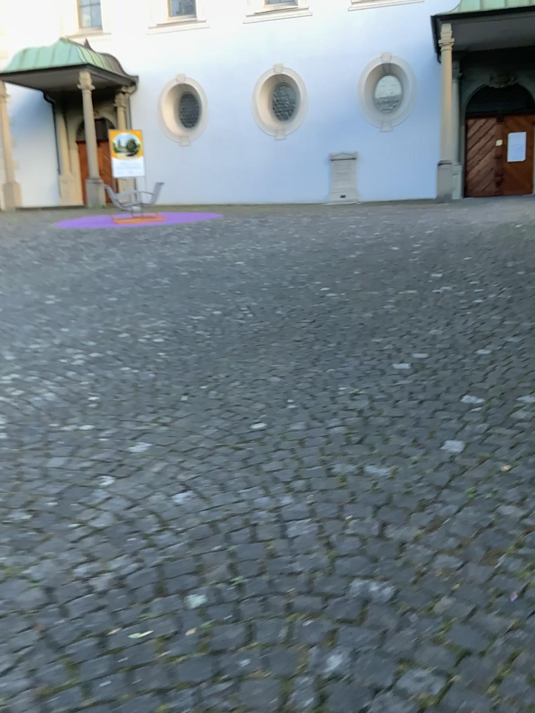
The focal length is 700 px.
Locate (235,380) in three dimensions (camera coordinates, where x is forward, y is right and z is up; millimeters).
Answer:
(4028, -182, -139)

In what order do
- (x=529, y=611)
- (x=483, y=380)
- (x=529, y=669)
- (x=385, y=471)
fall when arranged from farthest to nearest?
(x=483, y=380) → (x=385, y=471) → (x=529, y=611) → (x=529, y=669)

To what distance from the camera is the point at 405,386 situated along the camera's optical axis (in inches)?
147

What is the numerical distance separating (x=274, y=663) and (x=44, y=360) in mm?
3374

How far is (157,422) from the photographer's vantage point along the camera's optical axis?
3404mm

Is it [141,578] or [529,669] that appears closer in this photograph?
[529,669]

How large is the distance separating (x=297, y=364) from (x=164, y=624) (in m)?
2.53

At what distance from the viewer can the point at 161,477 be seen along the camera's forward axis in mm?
2786

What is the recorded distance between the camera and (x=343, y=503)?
98.4 inches

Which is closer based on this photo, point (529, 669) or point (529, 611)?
point (529, 669)

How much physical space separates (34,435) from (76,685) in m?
1.78

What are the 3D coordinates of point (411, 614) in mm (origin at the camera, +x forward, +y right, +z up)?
(1888, 385, -691)

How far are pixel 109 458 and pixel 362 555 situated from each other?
1.29 meters

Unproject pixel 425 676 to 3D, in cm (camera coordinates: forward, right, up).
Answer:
(167, 37, -75)

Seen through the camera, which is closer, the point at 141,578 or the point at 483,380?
the point at 141,578

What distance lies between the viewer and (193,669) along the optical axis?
5.59 ft

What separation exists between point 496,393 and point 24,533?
90.3 inches

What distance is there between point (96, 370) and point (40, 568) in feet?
7.48

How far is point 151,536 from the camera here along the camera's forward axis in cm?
234

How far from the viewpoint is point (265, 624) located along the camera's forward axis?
1.86 meters

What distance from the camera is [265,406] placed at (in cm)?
356

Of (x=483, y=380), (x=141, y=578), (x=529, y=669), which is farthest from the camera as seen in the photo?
(x=483, y=380)

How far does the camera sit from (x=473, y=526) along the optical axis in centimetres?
231
